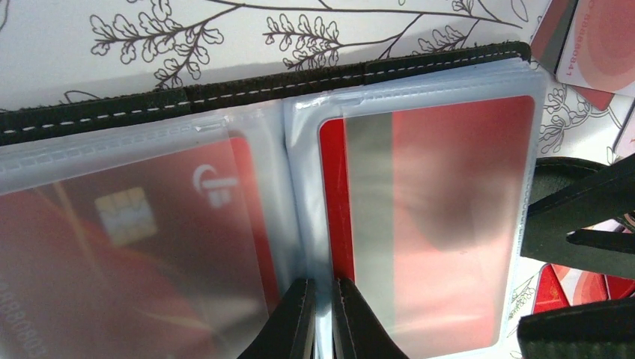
distance camera pixel (439, 36)
I need it in inches. Answer: 3.5 in.
Tell me the distance from the viewpoint to pixel (424, 219). I need it in inches. Answer: The depth is 3.5 in.
camera to pixel (562, 261) distance pls
I need it in inches. Answer: The camera is 3.9 in from pixel (562, 261).
Tell me the distance from the camera to pixel (234, 247). I need it in inches. Answer: I'd estimate 3.0 in.
Quick one: depth of pixel (475, 140)? I need it in inches. Answer: It's 3.2 in away.
How far is pixel (152, 146) from me, looking through this camera? I need it in inches. Answer: Close to 2.5 in.
Estimate how far from the lens pixel (245, 23) is. I need it in inches. Answer: It's 2.8 in away.
